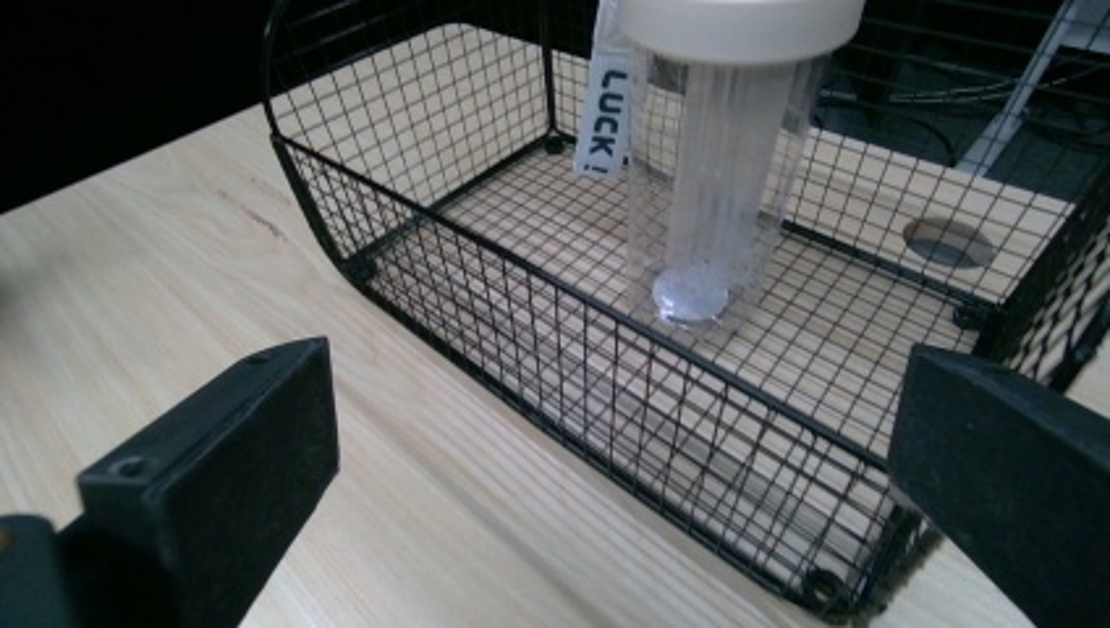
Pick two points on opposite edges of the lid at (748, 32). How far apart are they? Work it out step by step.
Physical span ≈ 7.5 cm
Edge pixels: (626, 32), (854, 32)
Span in the image = 854 - 626 = 228 px
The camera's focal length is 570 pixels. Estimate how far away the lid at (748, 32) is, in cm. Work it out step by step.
Depth = focal length × physical span / span in the image = 570 × 7.5 / 228 = 18.8 cm
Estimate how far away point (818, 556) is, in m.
0.224
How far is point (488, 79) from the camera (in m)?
0.535
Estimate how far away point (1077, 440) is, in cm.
6.1
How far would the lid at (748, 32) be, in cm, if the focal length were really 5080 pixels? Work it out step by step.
Depth = focal length × physical span / span in the image = 5080 × 7.5 / 228 = 167.1 cm
